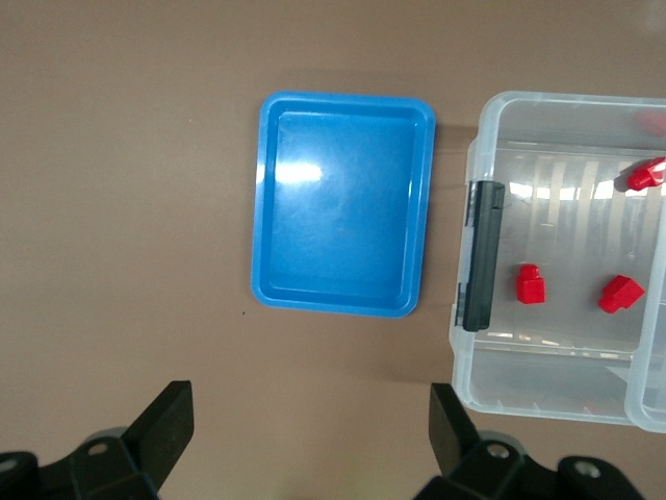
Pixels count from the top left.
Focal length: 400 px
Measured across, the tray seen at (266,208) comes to 26.4 cm.
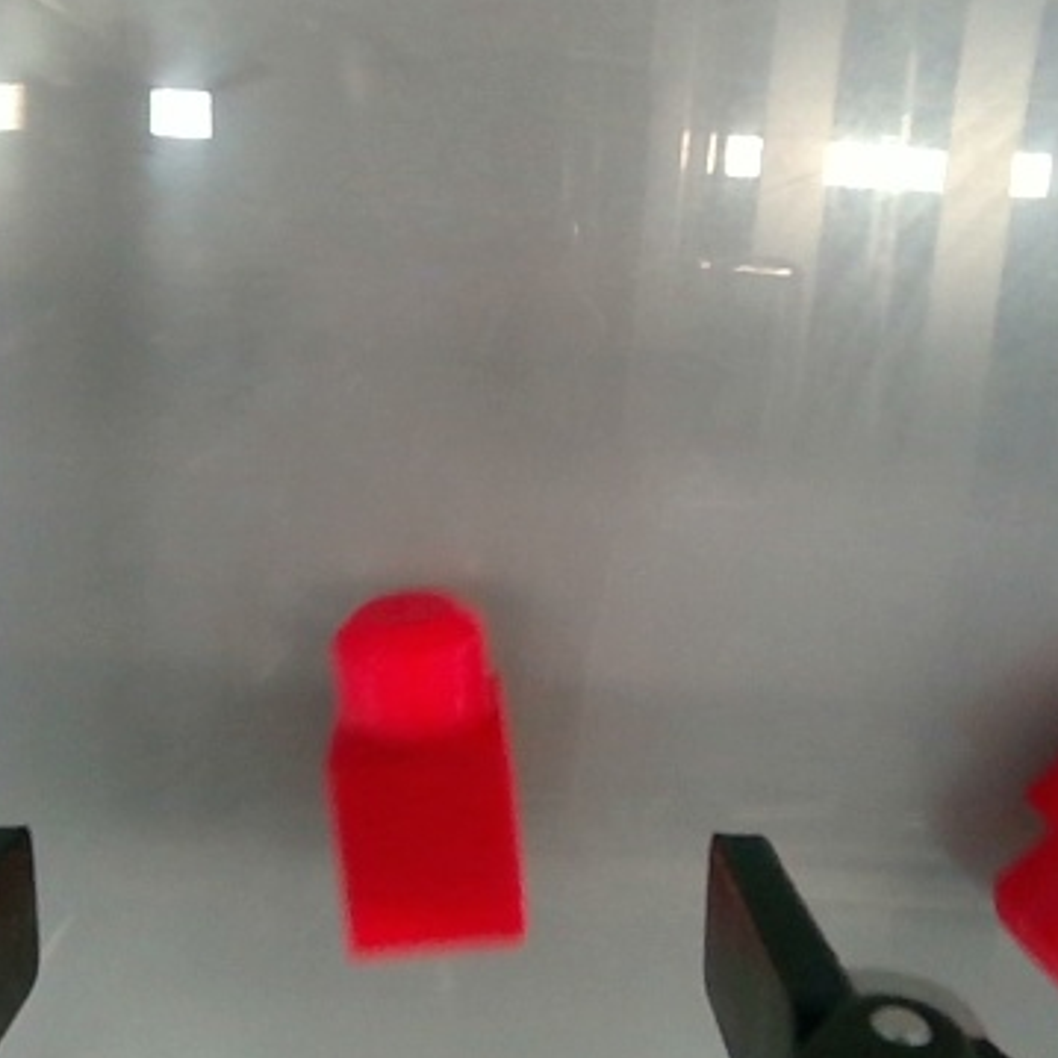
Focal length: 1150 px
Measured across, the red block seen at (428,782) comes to 3.0 cm.
